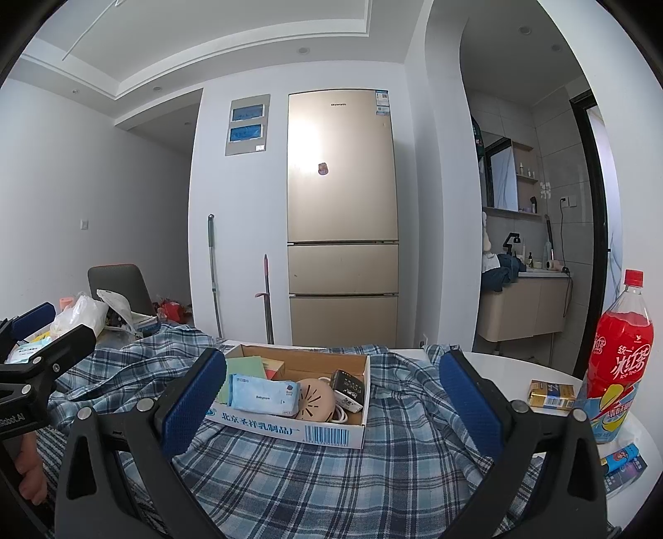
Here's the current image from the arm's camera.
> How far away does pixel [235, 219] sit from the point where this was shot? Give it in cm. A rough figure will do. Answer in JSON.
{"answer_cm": 171}
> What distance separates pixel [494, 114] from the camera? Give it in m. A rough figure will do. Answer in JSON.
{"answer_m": 1.44}
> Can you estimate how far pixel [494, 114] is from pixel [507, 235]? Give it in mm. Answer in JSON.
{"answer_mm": 1030}
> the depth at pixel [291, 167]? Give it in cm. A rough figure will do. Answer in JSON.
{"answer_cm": 114}
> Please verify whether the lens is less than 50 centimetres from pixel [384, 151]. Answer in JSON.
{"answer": false}
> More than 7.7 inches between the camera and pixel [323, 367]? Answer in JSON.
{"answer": true}
